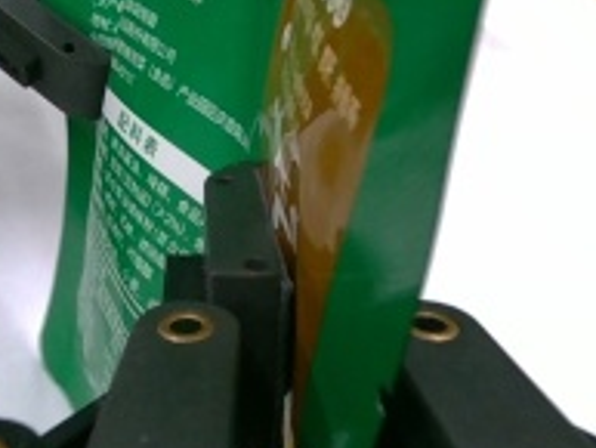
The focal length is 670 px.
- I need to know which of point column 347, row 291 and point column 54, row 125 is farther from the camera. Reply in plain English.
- Looks like point column 54, row 125.
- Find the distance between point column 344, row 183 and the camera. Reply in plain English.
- Its depth is about 7 cm.
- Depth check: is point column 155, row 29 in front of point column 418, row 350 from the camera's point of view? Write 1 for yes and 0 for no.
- 0
